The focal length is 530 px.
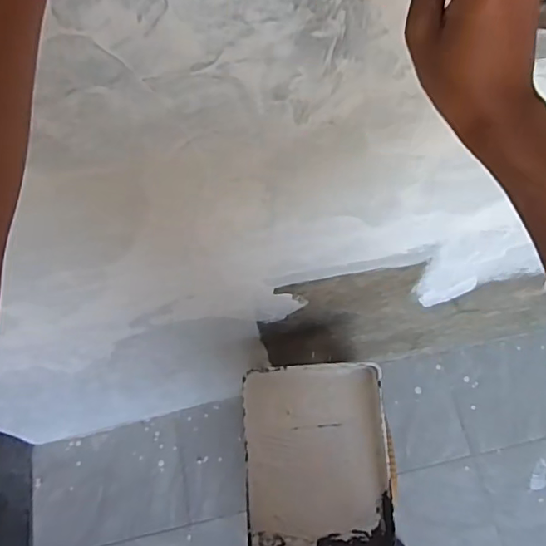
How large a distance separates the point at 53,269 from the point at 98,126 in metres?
0.29

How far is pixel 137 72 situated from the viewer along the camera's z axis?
0.48m

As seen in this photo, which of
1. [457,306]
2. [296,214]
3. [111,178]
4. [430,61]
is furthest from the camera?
[457,306]

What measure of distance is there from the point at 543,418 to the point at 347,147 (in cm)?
119.6

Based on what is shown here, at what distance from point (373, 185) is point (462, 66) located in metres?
0.41

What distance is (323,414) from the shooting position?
1080mm

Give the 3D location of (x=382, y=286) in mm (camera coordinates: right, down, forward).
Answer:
(217, 26, 1028)

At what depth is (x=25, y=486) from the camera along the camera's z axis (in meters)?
1.49

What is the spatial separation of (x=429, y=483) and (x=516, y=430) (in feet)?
0.95

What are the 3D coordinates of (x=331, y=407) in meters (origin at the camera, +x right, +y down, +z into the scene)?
(0.122, 0.276, 1.081)

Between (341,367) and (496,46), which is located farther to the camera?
(341,367)

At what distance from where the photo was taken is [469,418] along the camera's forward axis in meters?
1.49

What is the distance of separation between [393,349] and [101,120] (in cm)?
111.0

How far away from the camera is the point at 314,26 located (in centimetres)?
45.6

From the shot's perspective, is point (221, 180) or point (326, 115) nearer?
point (326, 115)

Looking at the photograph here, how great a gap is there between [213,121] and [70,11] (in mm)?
164

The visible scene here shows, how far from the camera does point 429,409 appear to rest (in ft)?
4.94

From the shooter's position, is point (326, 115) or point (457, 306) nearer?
point (326, 115)

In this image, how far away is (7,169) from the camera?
29.1 centimetres

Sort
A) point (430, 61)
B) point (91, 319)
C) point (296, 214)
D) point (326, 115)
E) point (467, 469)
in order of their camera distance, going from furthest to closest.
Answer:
point (467, 469) → point (91, 319) → point (296, 214) → point (326, 115) → point (430, 61)

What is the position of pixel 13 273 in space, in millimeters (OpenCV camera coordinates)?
(-327, 2, 721)

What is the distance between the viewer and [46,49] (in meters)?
0.45

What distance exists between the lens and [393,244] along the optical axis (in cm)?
85.7
